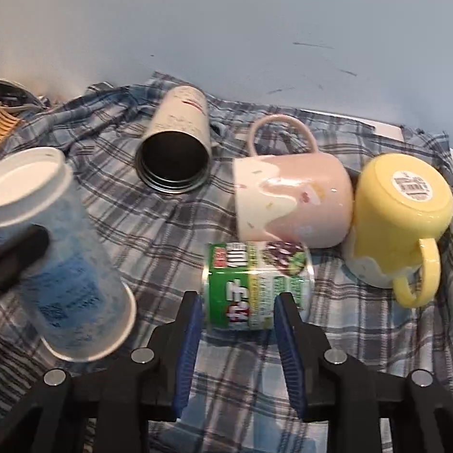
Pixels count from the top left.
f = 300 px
[request] Which way must the camera pan, right or left, for the yellow mug at (404, 201) to leave the frame without ever passing the middle?
[reply] left
[request] A hand sweeping in sideways from the left side of the frame would come level with which one first, the yellow mug at (404, 201) or the pink mug at (297, 197)?
[reply] the pink mug
